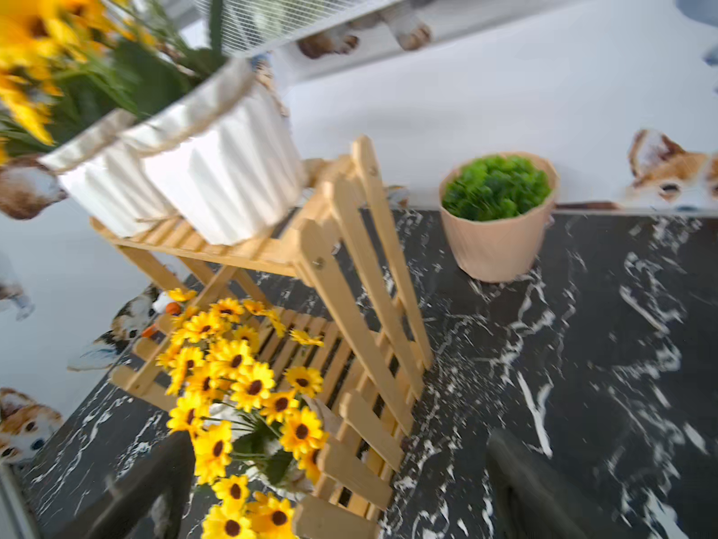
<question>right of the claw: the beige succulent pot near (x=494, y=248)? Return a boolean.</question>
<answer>True</answer>
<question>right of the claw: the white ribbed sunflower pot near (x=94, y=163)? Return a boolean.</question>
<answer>False</answer>
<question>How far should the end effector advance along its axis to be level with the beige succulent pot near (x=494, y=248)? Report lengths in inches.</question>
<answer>About 11.3 in, forward only.</answer>
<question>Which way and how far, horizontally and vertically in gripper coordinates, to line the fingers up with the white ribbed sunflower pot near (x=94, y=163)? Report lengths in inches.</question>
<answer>You'd move 7.8 in left and 2.1 in up.</answer>
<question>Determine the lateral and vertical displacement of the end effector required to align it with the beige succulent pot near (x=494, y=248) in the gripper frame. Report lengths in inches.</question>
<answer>Go 7.5 in right and 2.1 in down.</answer>
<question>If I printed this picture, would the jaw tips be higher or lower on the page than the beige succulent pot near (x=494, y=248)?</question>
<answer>In the picture, the jaw tips appear lower than the beige succulent pot near (x=494, y=248).</answer>
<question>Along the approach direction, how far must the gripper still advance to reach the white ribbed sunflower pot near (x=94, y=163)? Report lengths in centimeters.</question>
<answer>About 18.7 cm along the axis.</answer>
